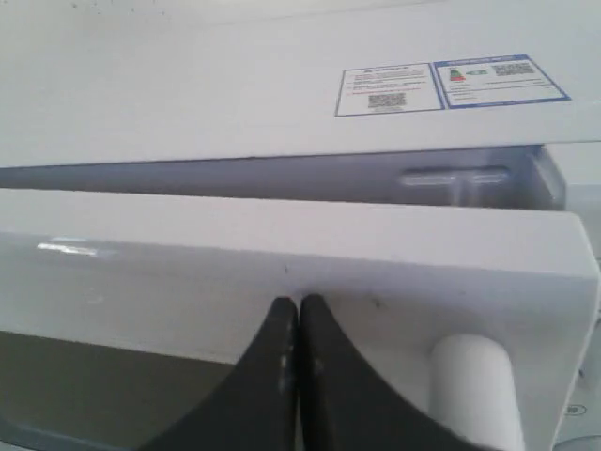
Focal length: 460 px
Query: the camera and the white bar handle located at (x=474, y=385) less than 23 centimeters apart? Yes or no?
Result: Yes
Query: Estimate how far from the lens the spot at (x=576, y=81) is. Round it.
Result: About 20 centimeters
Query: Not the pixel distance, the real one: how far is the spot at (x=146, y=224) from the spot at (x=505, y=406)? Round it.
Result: About 10 centimeters
